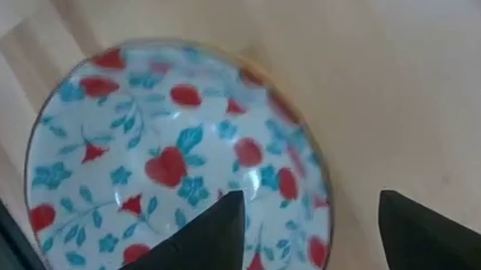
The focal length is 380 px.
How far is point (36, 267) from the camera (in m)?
0.226
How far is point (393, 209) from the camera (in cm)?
9.4
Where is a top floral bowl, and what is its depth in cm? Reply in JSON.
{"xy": [167, 130], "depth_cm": 17.4}
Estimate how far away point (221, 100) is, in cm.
16.5
